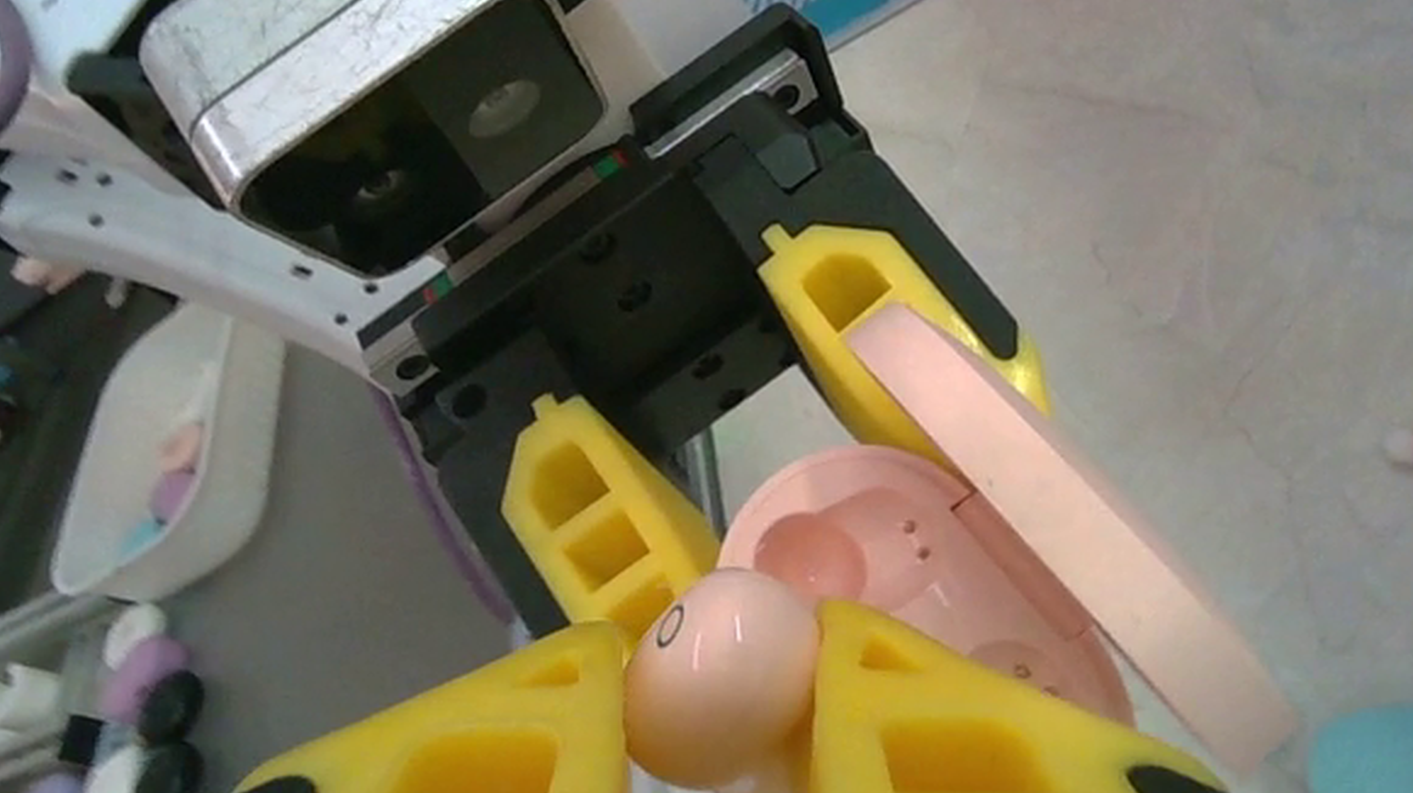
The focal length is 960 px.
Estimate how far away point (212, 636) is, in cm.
65.9
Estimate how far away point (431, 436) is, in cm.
15.6
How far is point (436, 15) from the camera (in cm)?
9.6
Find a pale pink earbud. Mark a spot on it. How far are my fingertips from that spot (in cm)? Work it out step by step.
Where the fingertips would meet: pixel (714, 672), depth ≈ 9.3 cm
Pale pink earbud: pixel (718, 679), depth ≈ 7.8 cm
Forward = object depth - fingertip depth = 7.8 - 9.3 = -1.5 cm
Right of the fingertips ≈ 0.0 cm
Down from the fingertips ≈ -0.5 cm
Straight-line distance = √(forward² + right² + down²) = √((-1.5)² + 0.0² + (-0.5)²) = 1.6 cm
